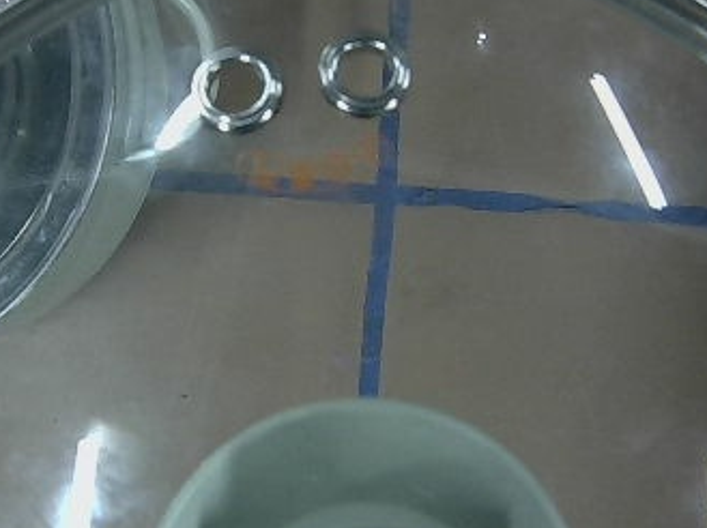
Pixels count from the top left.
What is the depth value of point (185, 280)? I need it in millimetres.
489 mm
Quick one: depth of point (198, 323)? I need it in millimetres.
492 mm
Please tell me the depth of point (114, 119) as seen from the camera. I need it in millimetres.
372 mm
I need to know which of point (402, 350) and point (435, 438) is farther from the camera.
Point (402, 350)
